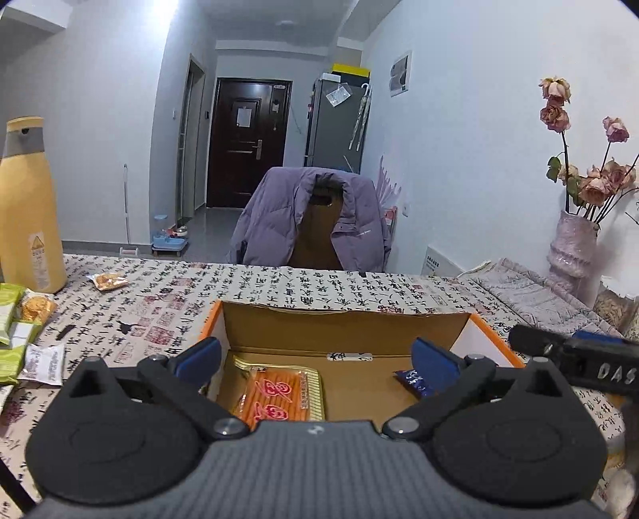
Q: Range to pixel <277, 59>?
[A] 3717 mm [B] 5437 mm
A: [A] 3717 mm
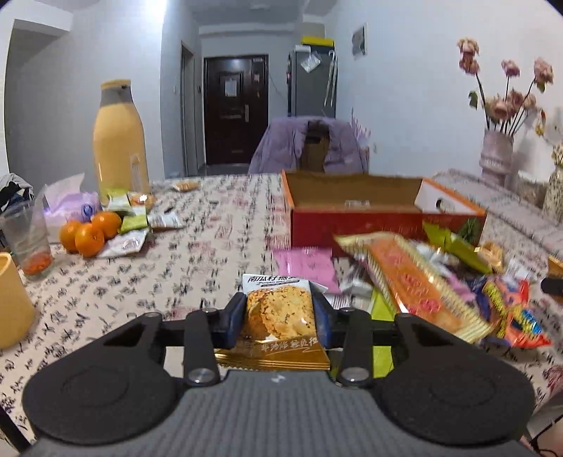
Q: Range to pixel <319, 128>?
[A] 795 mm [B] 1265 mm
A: [B] 1265 mm
